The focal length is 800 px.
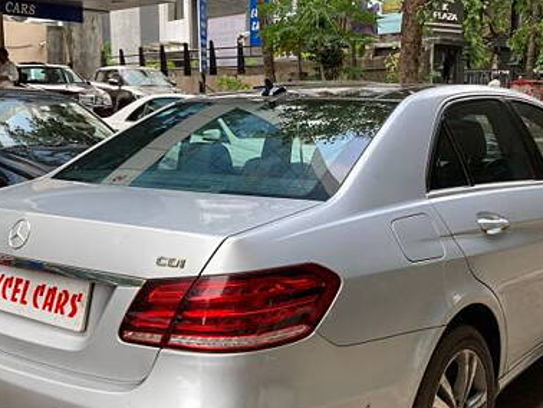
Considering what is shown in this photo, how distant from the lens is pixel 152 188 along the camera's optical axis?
2.88 meters

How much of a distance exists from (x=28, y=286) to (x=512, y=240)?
1.90m

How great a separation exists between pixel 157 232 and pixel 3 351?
70 cm

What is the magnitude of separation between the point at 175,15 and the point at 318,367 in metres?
48.8

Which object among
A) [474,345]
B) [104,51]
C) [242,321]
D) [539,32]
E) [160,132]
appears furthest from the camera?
[104,51]

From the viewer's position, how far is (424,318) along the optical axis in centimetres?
260

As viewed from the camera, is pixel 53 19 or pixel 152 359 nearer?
pixel 152 359

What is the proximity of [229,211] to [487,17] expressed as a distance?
2824 centimetres

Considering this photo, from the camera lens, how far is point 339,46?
33.2 feet

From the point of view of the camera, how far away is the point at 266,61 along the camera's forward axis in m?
12.8

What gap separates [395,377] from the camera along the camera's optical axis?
2.49 m

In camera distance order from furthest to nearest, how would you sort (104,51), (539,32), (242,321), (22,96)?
(104,51) → (539,32) → (22,96) → (242,321)

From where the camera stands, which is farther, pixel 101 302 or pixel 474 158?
pixel 474 158

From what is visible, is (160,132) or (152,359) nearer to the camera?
(152,359)

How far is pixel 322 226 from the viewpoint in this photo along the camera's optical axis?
7.86ft

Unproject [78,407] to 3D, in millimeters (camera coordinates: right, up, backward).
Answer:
(-549, -580, -2279)

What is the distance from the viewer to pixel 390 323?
2471 millimetres

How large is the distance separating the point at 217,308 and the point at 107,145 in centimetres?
164

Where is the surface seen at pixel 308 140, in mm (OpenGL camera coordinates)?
(138, 239, -2990)

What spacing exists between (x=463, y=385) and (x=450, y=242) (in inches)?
21.9

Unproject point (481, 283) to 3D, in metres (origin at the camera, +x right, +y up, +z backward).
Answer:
(0.80, -0.30, -2.96)

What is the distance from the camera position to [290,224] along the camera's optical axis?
2.35m

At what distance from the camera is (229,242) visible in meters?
2.21
